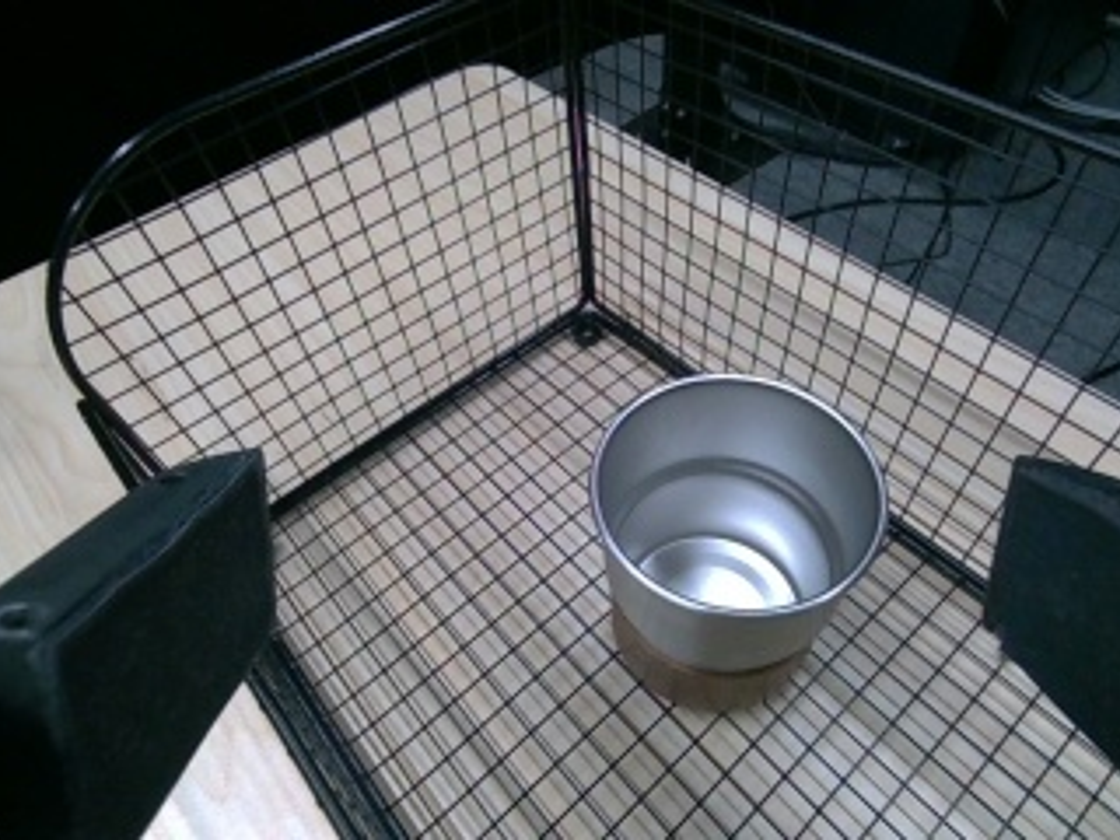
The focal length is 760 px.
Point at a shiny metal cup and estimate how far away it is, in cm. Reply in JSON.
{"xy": [736, 481], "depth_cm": 26.0}
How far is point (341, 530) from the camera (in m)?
0.312
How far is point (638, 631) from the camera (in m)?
0.222
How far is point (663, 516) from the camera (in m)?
0.273
